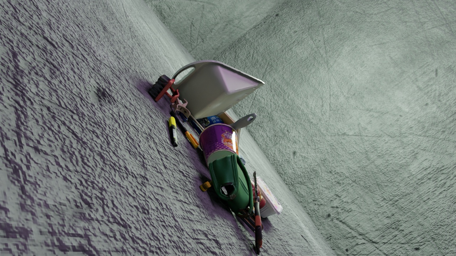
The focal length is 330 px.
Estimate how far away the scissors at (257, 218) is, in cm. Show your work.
Edge pixels: (255, 172), (258, 254)
Actual size across the view ≈ 19.6 cm
Apparent size = √((258 - 255)² + (254 - 172)²) = 82 px
Distance = focal length · actual size / apparent size = 330 · 19.6 / 82 = 78.9 cm
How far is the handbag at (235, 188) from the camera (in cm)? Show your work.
Edge pixels: (225, 156), (246, 216)
Actual size across the view ≈ 14.4 cm
Apparent size = √((246 - 225)² + (216 - 156)²) = 64 px
Distance = focal length · actual size / apparent size = 330 · 14.4 / 64 = 74.2 cm
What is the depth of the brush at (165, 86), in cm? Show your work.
Edge pixels: (147, 91), (179, 92)
Actual size across the view ≈ 8.4 cm
Apparent size = √((179 - 147)² + (92 - 91)²) = 32 px
Distance = focal length · actual size / apparent size = 330 · 8.4 / 32 = 86.6 cm
